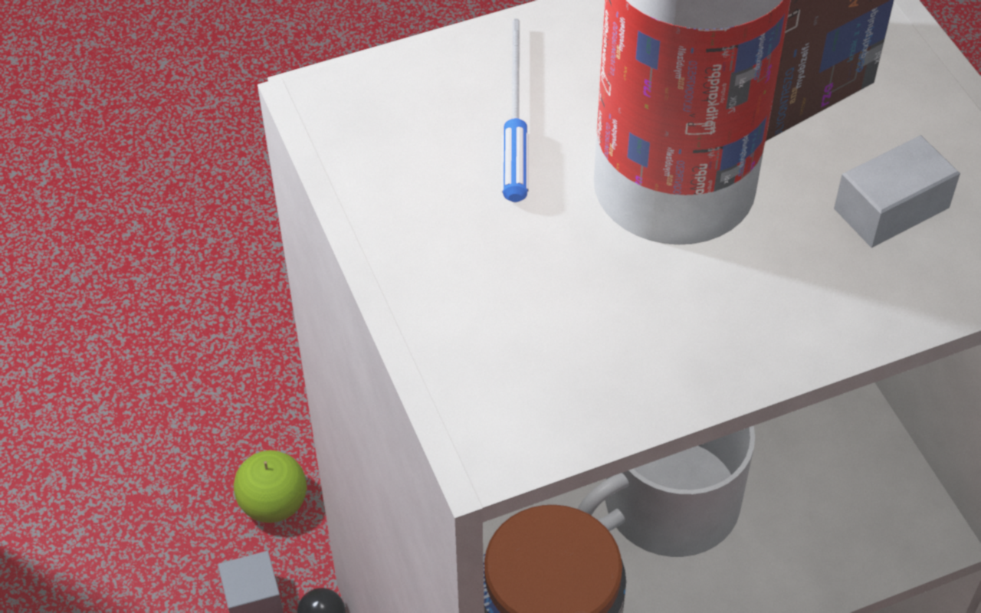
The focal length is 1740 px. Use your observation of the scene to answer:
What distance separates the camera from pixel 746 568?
3.689 ft

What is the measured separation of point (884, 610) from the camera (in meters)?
1.321

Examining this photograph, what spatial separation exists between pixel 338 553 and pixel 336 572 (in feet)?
0.232

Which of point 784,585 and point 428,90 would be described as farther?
point 784,585

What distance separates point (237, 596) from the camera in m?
1.407

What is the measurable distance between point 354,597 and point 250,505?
154 mm

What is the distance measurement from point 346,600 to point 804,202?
25.46 inches

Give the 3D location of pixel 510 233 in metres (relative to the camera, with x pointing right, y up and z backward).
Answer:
(0.010, 0.039, -0.918)

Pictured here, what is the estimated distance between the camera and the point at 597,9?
3.348 feet

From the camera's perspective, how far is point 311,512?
59.17 inches

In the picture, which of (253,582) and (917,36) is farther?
(253,582)

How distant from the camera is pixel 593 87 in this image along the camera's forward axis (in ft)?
3.222

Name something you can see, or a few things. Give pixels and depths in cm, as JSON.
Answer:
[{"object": "block", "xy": [896, 191], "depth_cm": 89.4}, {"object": "cube", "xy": [250, 585], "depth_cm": 141.3}]

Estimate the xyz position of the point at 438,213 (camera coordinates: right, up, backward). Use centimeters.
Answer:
(-2.8, 5.0, -92.6)

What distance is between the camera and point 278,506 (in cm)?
146.0

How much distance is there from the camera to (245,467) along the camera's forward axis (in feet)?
4.823

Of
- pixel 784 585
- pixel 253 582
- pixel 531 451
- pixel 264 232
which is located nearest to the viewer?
pixel 531 451

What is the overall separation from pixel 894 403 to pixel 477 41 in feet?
1.331
